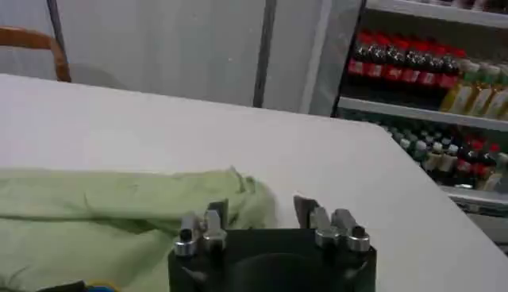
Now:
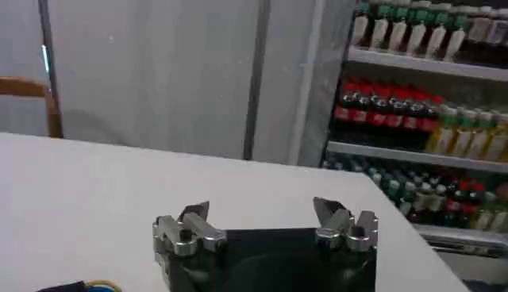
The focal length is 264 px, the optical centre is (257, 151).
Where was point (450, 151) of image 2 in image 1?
[467, 110]
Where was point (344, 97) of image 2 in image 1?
[360, 50]
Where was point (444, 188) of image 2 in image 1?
[457, 148]
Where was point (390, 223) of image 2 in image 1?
[402, 167]
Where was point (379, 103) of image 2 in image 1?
[395, 57]
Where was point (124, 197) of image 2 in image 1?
[137, 135]
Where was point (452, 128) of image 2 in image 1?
[472, 84]
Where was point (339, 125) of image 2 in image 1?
[352, 80]
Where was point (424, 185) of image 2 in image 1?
[436, 144]
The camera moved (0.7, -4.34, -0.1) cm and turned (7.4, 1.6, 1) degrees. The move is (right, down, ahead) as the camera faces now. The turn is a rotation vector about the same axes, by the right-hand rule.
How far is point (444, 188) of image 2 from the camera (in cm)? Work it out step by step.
Match in image 1: (457, 148)
Lens distortion: small
Corrected for the turn = (457, 148) rotated by (-7.4, -1.6, -1) degrees = (447, 179)
Parallax in y = 179 - 188 = -9 px, too small to triangulate
Estimated depth ≈ 114.9 cm
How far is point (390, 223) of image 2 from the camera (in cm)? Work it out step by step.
Match in image 1: (402, 167)
Lens distortion: small
Corrected for the turn = (402, 167) rotated by (-7.4, -1.6, -1) degrees = (395, 199)
Parallax in y = 199 - 223 = -24 px
Pixels from centre = 199 - 151 = 48 px
Depth = (focal length * move down - pixels from centre * move ahead) / parallax = (264 * (-4.34) - 48 * (-0.1)) / (-24) = (-1145.76 - (-4.8)) / (-24) = -1140.96 / (-24) = 47.5 cm
